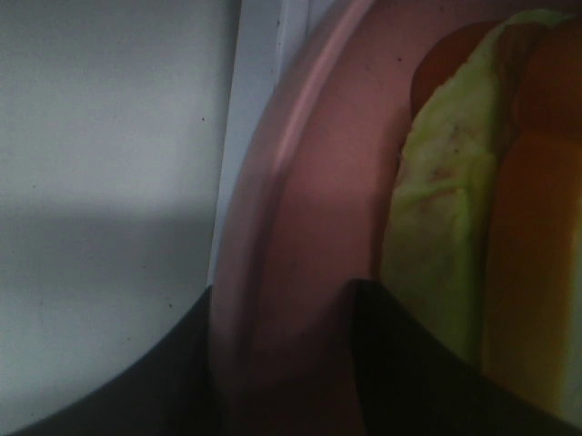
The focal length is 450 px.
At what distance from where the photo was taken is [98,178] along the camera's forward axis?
0.142 metres

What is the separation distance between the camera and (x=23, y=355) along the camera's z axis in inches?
5.40

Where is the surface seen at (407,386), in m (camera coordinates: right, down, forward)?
(0.019, 0.031, 0.076)

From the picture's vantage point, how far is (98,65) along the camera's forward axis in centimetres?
13.9

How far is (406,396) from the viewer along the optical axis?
0.076 meters

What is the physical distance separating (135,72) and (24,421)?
112mm

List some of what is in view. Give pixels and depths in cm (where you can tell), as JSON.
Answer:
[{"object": "round pink plate", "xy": [300, 182]}, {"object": "sandwich", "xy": [446, 228], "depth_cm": 11.8}]

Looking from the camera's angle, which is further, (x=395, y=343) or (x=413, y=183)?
(x=413, y=183)

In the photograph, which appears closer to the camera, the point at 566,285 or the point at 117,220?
the point at 566,285

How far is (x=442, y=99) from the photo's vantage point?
0.126 meters

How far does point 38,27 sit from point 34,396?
109 millimetres

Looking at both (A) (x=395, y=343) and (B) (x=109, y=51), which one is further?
(B) (x=109, y=51)

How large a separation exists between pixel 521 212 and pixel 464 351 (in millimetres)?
37

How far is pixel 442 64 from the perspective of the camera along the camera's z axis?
0.418 feet

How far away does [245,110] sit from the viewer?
0.135 meters

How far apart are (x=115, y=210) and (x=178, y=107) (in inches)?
1.55

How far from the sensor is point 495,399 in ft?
0.225

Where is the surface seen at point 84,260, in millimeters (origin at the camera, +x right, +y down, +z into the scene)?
(-64, 19, 143)
